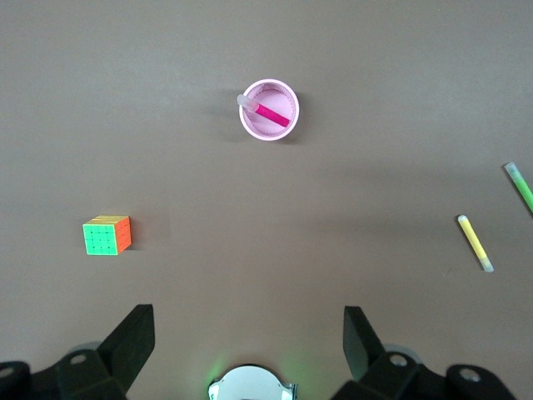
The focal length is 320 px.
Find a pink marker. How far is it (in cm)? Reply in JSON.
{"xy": [251, 104], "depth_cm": 47.7}
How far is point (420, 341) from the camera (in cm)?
68.0
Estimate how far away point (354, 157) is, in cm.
59.0
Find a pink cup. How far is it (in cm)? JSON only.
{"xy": [272, 93], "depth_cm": 55.7}
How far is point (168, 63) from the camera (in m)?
0.561
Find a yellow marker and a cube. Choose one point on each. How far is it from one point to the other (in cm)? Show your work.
Yellow marker: at (463, 221), depth ~ 60.5 cm
Cube: at (108, 232), depth ~ 58.0 cm
Gap across the image ~ 65.7 cm
Depth gap = 60.5 - 58.0 = 2.5 cm
Distance = sqrt(gap across the image**2 + depth gap**2) = sqrt(65.7**2 + 2.5**2) = 65.7 cm
